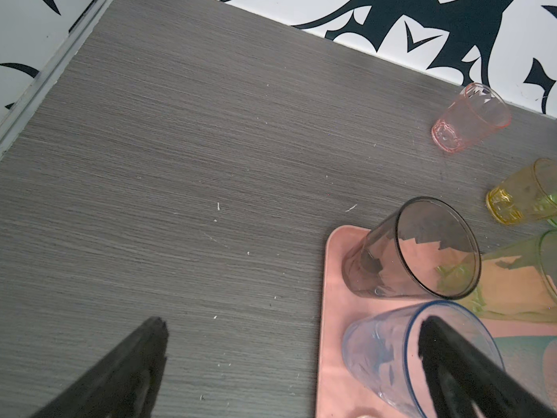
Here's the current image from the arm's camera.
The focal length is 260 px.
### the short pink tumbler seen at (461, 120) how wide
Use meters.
0.076 m

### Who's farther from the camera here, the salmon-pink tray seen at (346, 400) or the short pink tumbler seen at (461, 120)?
the short pink tumbler

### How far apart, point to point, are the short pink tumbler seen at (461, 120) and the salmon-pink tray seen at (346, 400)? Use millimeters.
411 mm

